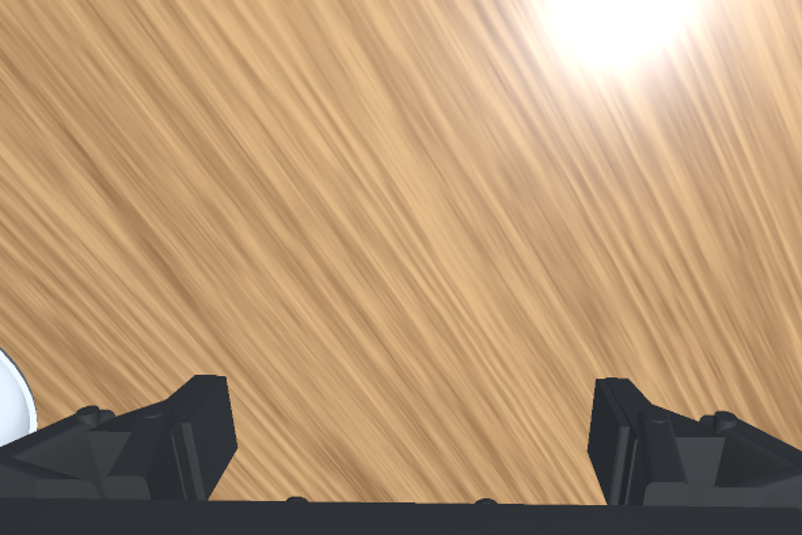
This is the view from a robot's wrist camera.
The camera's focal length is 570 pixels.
(1) I want to know the distance between the gripper fingertips and the surface at 710,351. In inches, please. Tell me briefly.
Solution: Right now, the surface at 710,351 is 5.7 inches from the gripper tips.
(2) I want to know the distance between the gripper fingertips and the surface at 320,405. In inches, please. Tell me briefly.
Solution: Right now, the surface at 320,405 is 4.3 inches from the gripper tips.
(3) I want to know the distance between the gripper fingertips and the surface at 125,166. In inches, please. Tell me briefly.
Solution: Right now, the surface at 125,166 is 6.0 inches from the gripper tips.
